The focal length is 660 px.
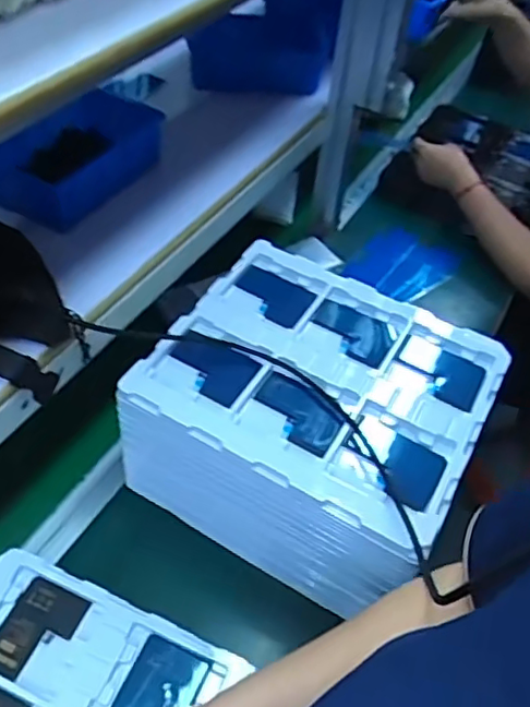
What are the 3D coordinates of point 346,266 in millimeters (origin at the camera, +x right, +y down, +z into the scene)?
(124, -133, 1012)

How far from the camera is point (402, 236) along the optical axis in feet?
3.695

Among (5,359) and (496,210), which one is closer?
(5,359)

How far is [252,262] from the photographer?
0.770 meters

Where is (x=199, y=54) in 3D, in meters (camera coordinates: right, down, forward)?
(-0.089, -0.406, 0.884)

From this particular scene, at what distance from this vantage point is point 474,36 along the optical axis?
1.254m

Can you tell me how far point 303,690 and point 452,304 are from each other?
2.422 ft

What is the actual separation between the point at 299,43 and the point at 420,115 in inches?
21.73

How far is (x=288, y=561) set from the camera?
66.6cm

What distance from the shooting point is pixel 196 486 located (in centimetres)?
67.0

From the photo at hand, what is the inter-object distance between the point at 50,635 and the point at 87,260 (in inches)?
16.03

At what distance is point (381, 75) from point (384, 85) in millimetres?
22

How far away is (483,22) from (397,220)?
1.365 feet

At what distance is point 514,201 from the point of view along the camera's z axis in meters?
1.128

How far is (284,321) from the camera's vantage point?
714 mm

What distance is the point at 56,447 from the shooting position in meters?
0.724

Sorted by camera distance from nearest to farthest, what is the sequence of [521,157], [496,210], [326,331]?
[326,331] → [496,210] → [521,157]

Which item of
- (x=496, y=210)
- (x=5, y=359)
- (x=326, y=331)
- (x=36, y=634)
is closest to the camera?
(x=5, y=359)

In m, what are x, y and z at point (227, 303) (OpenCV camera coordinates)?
(-0.041, -0.055, 0.721)

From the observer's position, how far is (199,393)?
64.0cm

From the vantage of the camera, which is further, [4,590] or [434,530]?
[4,590]

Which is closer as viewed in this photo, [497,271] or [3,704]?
[3,704]

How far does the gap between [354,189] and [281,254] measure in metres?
0.471
